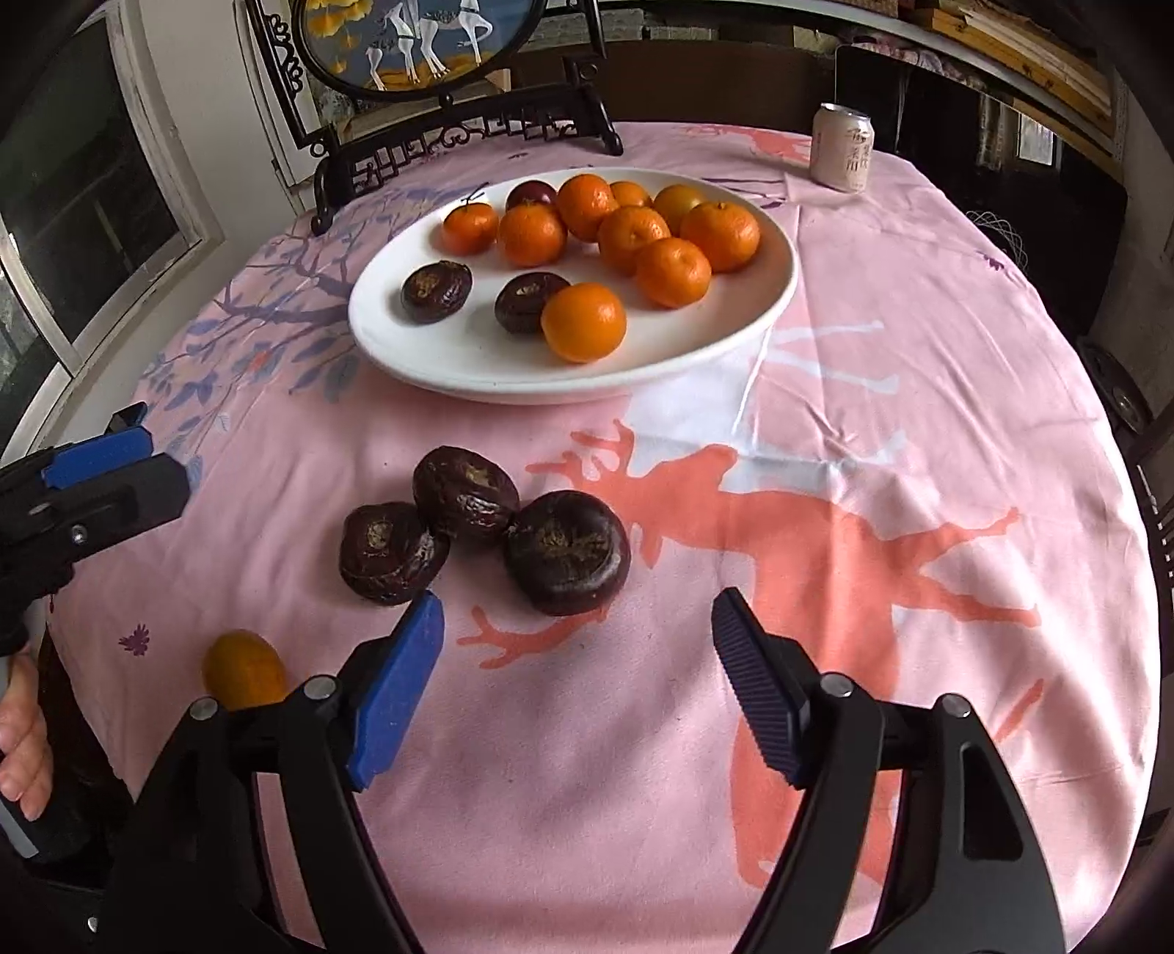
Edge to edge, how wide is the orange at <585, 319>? About 3.7 centimeters.
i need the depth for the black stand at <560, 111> About 43.0 centimeters.
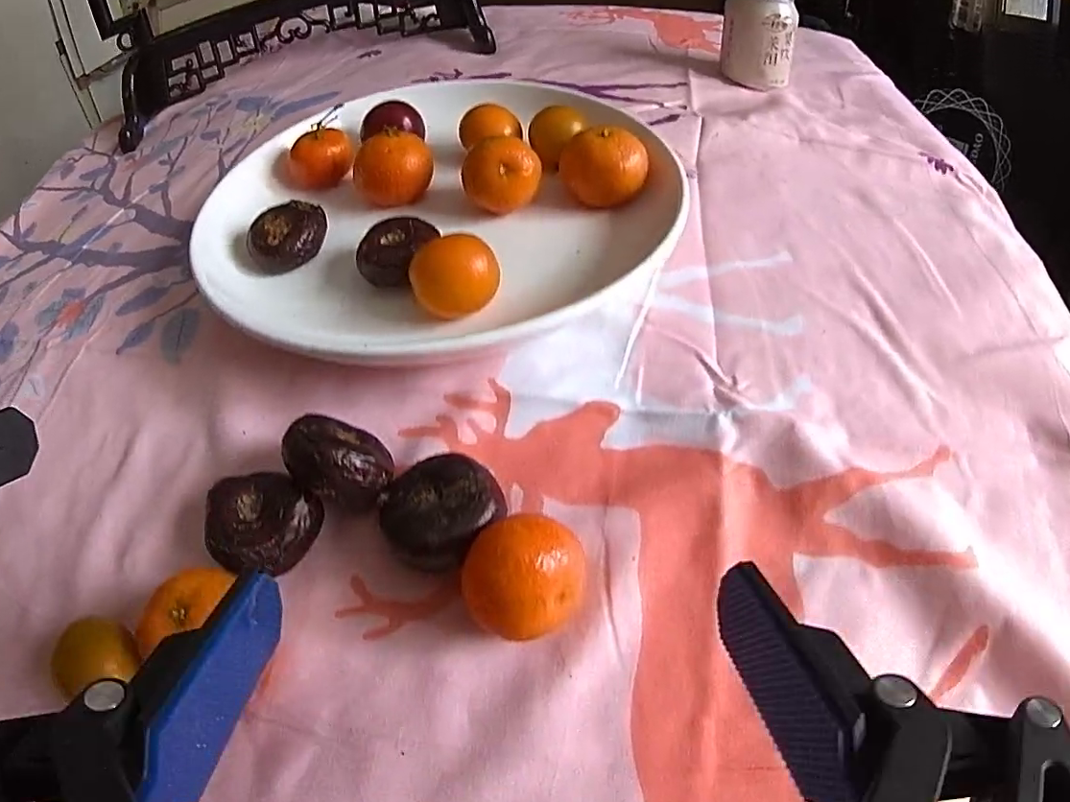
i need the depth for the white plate About 27.7 centimeters.
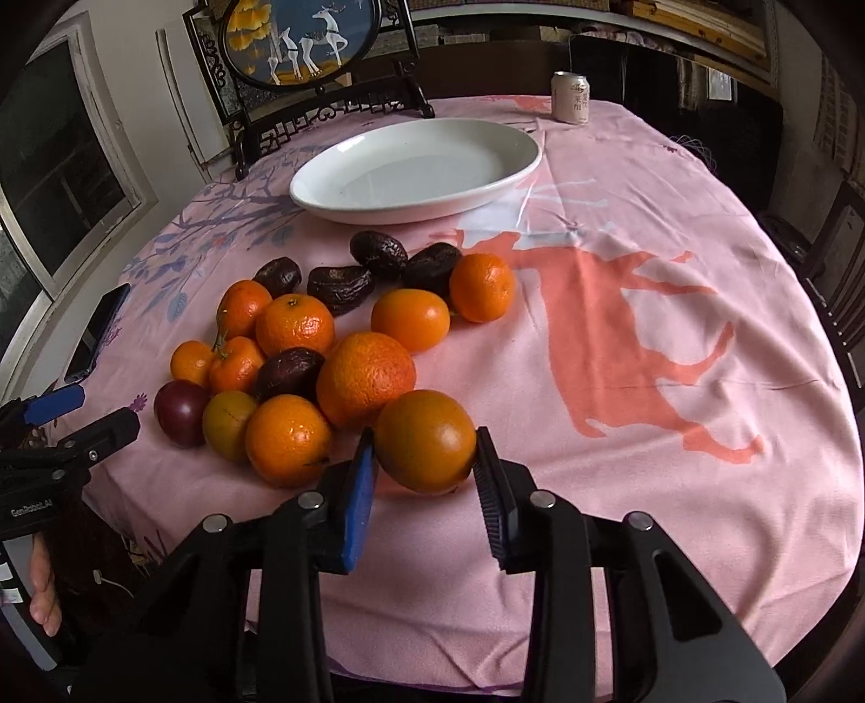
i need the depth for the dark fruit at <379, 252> About 19.6 centimeters.
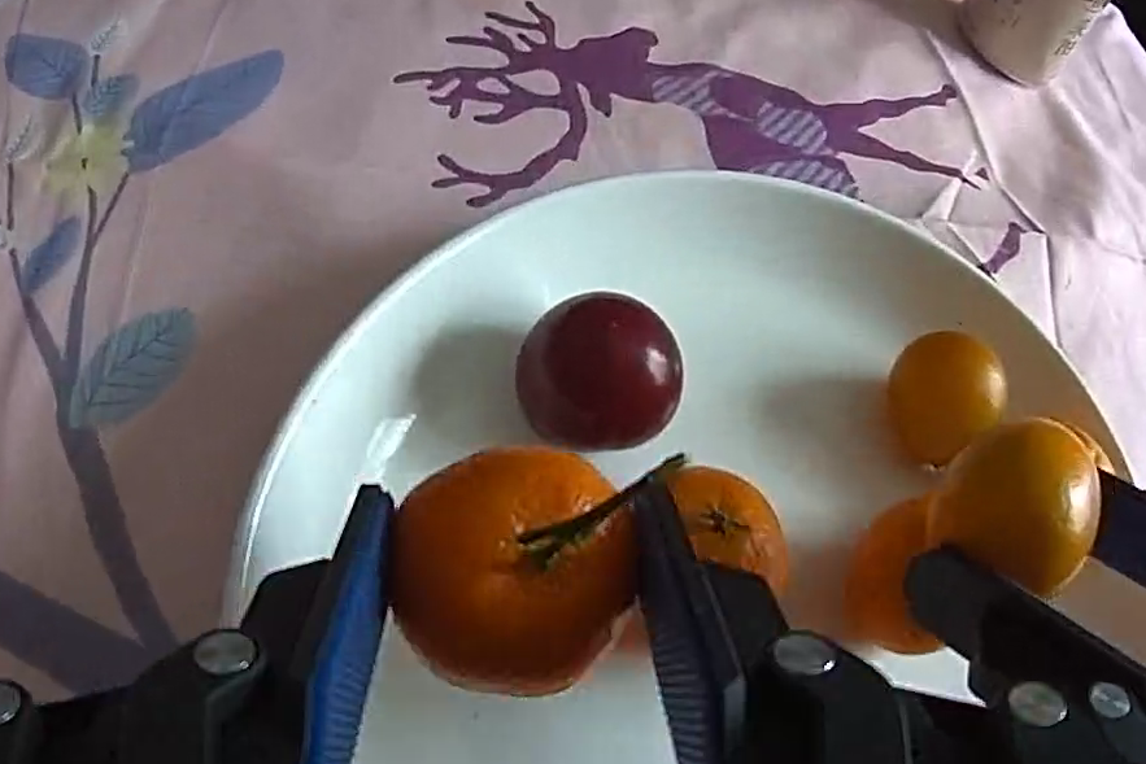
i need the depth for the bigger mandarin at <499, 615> About 10.5 centimeters.
